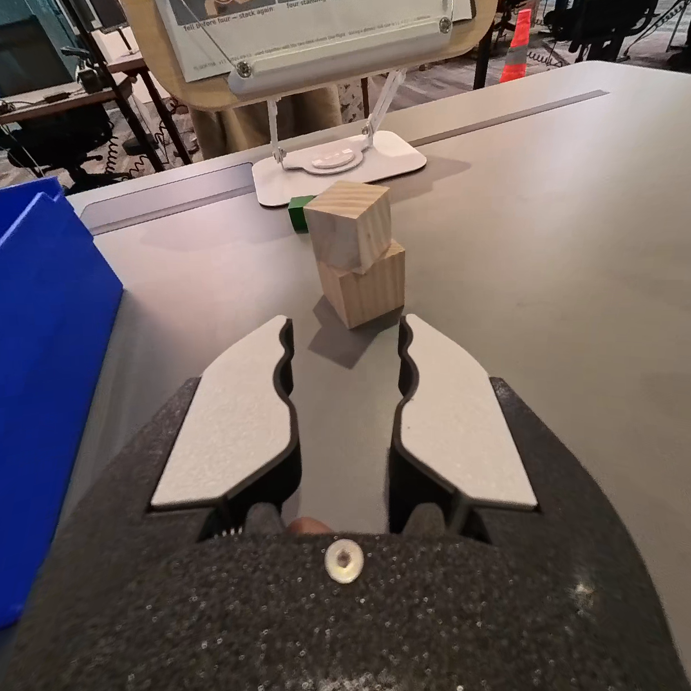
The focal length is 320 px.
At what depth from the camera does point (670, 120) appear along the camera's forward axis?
0.391 m

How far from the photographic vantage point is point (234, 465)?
0.223 feet

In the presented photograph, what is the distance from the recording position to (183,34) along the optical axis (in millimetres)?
264

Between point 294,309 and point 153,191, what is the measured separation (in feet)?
1.256

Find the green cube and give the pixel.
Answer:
(298, 214)

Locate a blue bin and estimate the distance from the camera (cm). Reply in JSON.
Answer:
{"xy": [34, 331], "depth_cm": 19.1}

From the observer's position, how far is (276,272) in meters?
0.302

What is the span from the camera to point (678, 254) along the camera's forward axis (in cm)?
24.2

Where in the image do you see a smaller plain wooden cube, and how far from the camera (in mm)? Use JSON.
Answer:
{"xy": [350, 224], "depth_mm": 177}

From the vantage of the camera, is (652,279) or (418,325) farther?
(652,279)

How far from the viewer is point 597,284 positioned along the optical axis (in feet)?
0.771

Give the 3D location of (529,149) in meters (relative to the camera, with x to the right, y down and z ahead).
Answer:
(0.234, -0.249, 0.393)

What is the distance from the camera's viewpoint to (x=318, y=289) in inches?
10.90

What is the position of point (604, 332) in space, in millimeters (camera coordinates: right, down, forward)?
(172, -9, 207)

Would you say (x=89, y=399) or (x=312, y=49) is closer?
(x=89, y=399)

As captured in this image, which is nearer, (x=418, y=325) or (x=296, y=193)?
(x=418, y=325)

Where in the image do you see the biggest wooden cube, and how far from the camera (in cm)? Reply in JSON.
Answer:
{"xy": [366, 289], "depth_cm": 22.2}

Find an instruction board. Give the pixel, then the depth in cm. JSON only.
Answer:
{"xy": [311, 26], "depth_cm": 27.8}

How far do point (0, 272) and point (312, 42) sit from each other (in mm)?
303

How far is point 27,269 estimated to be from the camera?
0.197 meters

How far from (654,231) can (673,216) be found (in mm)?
33

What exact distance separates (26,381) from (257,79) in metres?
0.286
